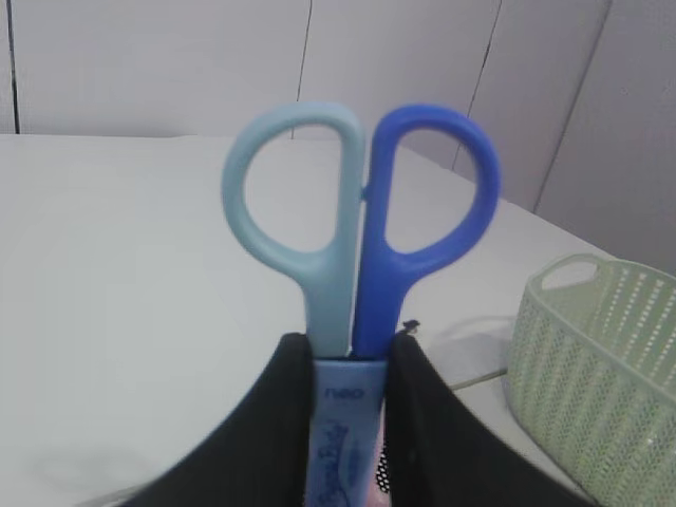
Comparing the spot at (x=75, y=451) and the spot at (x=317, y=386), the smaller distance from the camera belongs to the spot at (x=317, y=386).
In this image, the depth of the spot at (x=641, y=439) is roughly 26.3 centimetres.
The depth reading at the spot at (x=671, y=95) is 105.6 centimetres.
